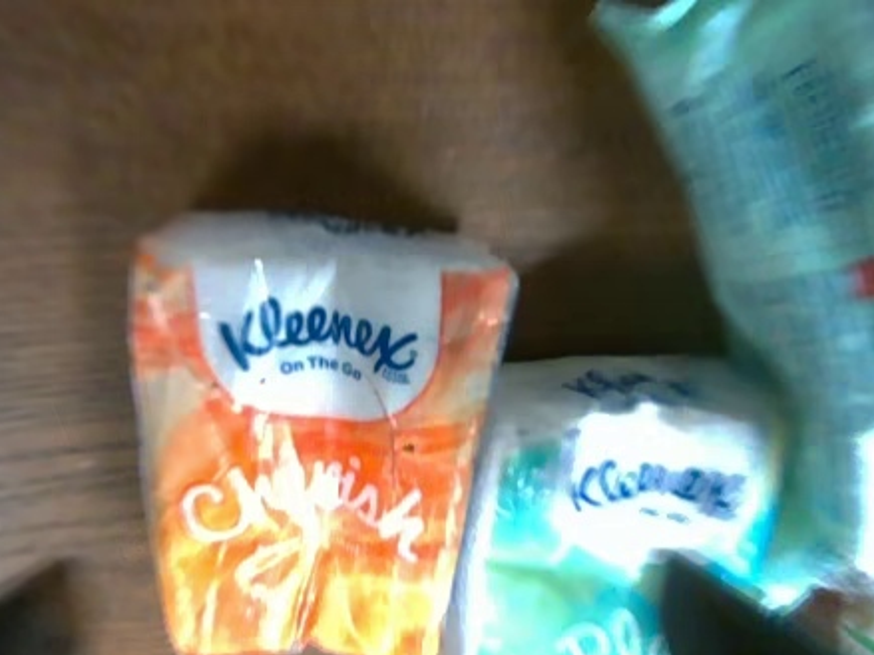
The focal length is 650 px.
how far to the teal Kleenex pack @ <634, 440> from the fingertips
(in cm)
4.6 centimetres

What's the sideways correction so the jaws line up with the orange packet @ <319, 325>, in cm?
0.6 centimetres left

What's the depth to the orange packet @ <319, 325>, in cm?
9.0 centimetres

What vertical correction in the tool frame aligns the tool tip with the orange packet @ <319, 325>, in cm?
3.7 centimetres up

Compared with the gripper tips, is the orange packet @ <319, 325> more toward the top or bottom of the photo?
top

